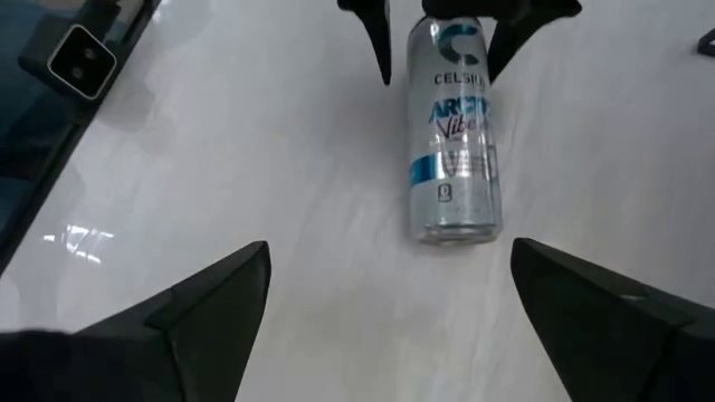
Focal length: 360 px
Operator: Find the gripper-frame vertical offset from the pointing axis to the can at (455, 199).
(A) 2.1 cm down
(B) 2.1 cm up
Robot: A
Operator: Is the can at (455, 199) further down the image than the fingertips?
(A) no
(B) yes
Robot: A
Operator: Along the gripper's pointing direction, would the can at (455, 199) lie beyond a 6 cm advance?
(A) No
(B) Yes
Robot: B
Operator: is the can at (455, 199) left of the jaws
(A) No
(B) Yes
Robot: A
